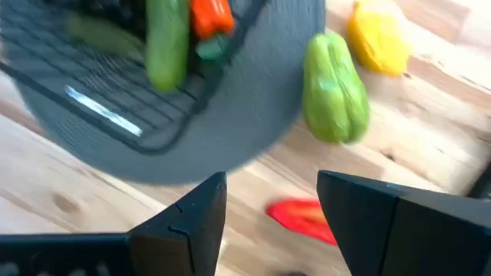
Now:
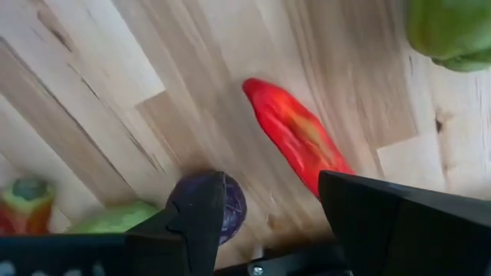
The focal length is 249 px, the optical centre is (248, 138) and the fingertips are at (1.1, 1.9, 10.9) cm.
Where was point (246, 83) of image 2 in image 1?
[266, 210]
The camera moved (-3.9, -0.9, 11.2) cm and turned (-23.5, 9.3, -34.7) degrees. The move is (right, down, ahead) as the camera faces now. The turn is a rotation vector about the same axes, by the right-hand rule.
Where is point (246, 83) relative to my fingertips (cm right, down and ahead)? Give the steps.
Match in image 1: (266, 210)
Lens distortion: small
Without the rotation = (266, 210) rotated by (23.5, -9.3, 34.7) degrees = (214, 97)
Parallax in x = 214 - 246 = -32 px
Pixels from centre = 214 - 248 = -34 px
Depth = (focal length * move right - pixels from centre * move ahead) / parallax = (249 * (-3.9) - (-34) * 11.2) / (-32) = (-971.1 - (-380.8)) / (-32) = -590.3 / (-32) = 18.4 cm
Right of the camera = (x - centre x) * depth / focal length = (246 - 248) * 18.4 / 249 = -0.1 cm
Down from the camera = (y - centre y) * depth / focal length = (83 - 138) * 18.4 / 249 = -4.1 cm
From the fingertips = (right, down, depth) - fingertips = (-0.1, -4.1, 18.4) - (1.1, 1.9, 10.9) = (-1.2, -6.0, 7.5) cm
Is that point where the fingertips would close? no
